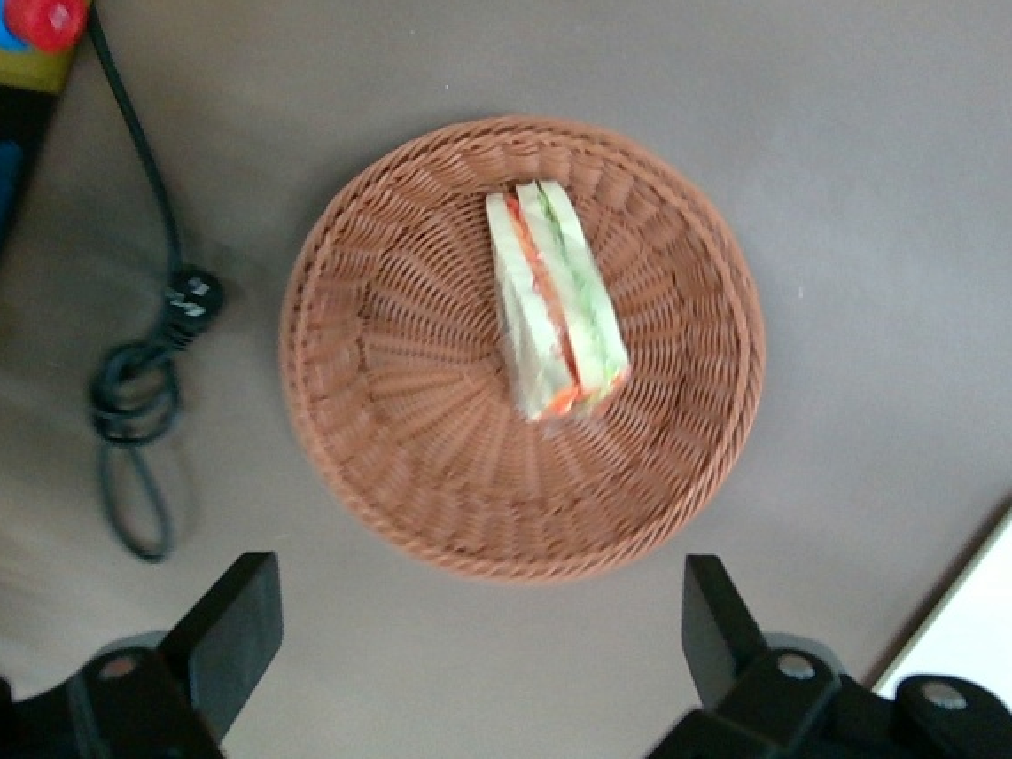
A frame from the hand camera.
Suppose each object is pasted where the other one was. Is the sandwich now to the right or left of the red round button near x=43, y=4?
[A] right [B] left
[B]
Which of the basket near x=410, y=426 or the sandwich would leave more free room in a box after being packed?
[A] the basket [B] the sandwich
[B]
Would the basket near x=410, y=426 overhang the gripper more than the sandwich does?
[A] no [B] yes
[B]
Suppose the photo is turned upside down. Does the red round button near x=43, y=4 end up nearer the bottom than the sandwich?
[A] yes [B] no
[A]
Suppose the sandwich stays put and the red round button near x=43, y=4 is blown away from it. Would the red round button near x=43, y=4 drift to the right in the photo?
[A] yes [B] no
[B]
